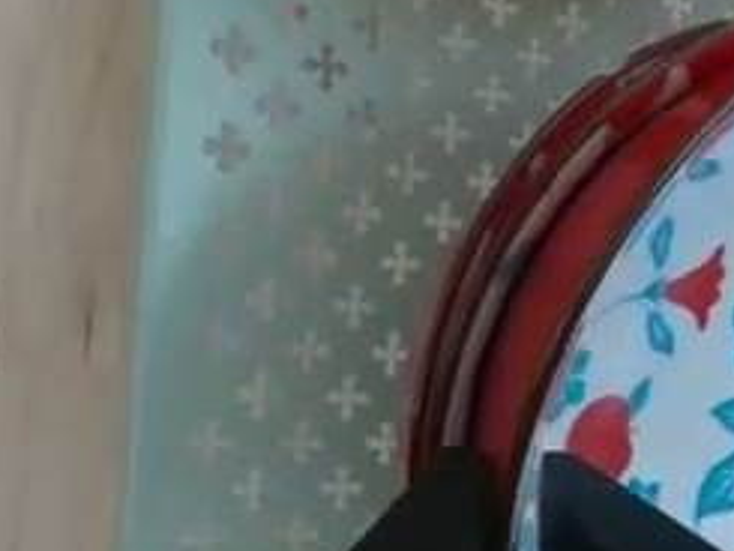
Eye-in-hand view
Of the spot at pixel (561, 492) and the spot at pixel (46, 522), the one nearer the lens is the spot at pixel (561, 492).
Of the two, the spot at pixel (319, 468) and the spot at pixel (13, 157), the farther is the spot at pixel (13, 157).
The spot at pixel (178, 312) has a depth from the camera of 15.8 centimetres.
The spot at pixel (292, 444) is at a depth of 16.5 centimetres.
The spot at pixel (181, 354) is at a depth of 15.8 centimetres.
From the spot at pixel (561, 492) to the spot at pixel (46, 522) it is 22.5 centimetres.
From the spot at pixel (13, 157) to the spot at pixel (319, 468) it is 15.5 centimetres.
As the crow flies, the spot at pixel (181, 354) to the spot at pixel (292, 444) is 2.4 centimetres.
